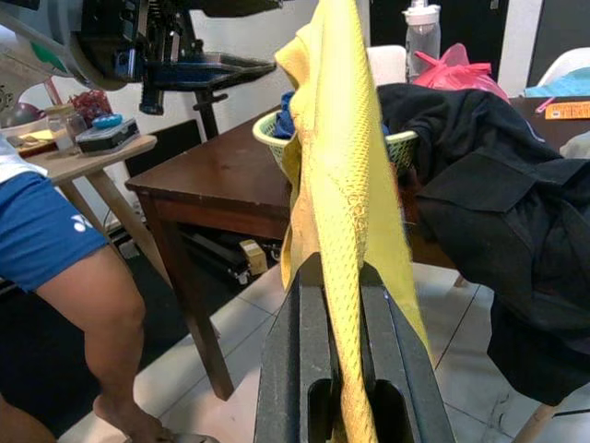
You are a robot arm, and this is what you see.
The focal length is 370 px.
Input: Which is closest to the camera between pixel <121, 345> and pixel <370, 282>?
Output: Pixel <370, 282>.
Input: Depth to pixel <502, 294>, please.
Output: 39.7 cm.
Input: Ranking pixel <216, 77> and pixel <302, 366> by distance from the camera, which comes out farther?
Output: Pixel <216, 77>.
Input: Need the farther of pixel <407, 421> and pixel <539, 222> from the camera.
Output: Pixel <539, 222>.
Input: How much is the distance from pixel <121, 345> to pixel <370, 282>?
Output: 78.7 cm.
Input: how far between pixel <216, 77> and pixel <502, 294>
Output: 36.6 cm.
